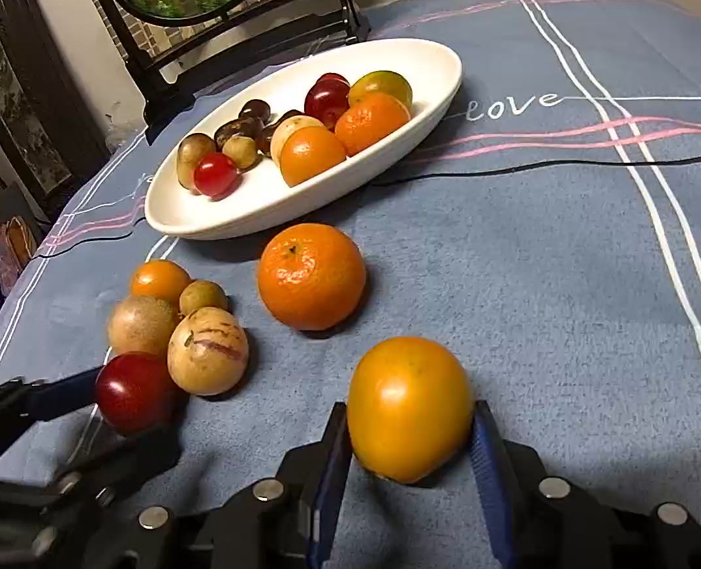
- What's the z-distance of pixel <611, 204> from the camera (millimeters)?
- 148mm
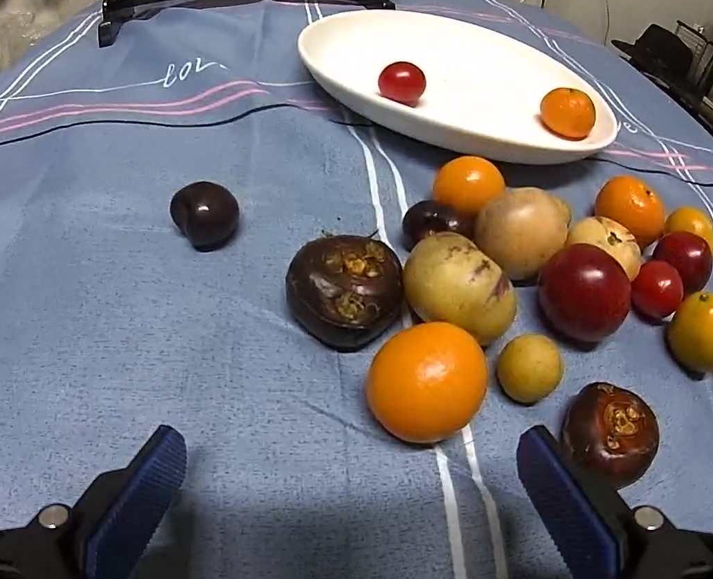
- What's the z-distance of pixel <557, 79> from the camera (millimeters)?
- 332mm
